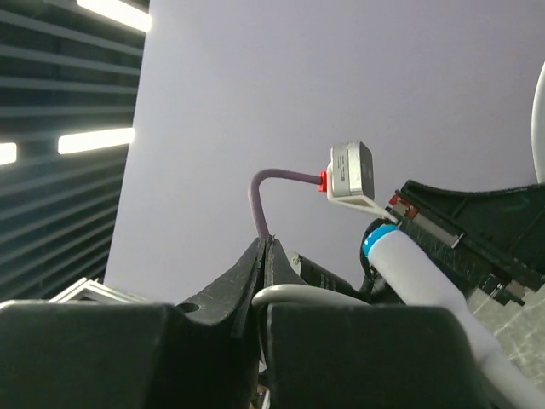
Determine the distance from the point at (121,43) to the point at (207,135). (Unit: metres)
Best guess: 2.700m.

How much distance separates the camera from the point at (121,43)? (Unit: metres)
2.858m.

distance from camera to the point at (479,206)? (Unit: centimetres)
Depth: 22.3cm.

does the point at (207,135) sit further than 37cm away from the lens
Yes

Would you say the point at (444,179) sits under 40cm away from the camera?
No

